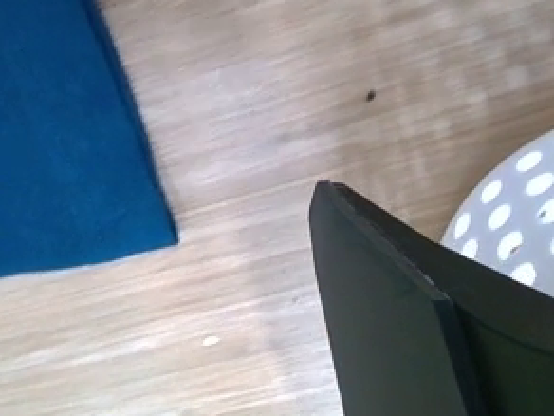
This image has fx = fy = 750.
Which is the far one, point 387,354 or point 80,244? point 80,244
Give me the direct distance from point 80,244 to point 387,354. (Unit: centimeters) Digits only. 12.8
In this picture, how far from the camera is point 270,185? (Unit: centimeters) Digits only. 20.9
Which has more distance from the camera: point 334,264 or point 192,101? point 192,101
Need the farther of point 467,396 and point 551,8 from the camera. point 551,8
